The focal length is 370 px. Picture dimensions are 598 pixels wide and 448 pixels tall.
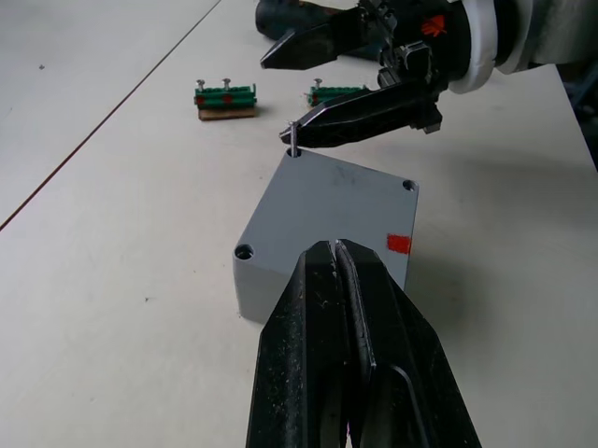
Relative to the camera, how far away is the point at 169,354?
0.18 m

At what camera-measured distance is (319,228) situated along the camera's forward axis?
15.9 centimetres

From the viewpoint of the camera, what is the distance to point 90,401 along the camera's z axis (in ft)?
0.54

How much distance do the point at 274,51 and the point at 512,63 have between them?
0.13 meters

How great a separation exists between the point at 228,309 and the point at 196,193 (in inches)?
3.41

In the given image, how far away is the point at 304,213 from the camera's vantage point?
163mm

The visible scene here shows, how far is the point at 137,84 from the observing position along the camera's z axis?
31.2 centimetres

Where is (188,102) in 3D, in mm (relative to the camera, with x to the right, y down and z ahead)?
(-92, -101, 303)

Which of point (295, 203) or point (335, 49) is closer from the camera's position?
point (295, 203)

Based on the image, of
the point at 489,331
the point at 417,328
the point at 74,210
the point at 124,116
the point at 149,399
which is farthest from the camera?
the point at 124,116

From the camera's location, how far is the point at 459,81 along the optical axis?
19.6 cm

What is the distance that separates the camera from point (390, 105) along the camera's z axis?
0.18m

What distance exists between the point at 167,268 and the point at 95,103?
0.561 feet

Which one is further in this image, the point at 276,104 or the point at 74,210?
the point at 276,104

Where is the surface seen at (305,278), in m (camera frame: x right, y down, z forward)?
(0.001, 0.011, 0.075)

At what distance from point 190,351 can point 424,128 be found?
6.67 inches

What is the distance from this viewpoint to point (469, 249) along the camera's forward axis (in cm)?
22.8

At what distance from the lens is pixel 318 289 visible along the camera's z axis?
7.2 centimetres

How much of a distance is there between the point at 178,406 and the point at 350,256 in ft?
0.43

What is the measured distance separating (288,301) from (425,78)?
158 millimetres

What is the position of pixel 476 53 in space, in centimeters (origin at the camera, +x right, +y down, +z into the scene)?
(8.7, -8.5, 18.1)

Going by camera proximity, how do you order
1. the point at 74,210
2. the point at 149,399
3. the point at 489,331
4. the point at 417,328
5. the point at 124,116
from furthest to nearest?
the point at 124,116
the point at 74,210
the point at 489,331
the point at 149,399
the point at 417,328

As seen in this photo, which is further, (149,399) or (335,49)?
(335,49)
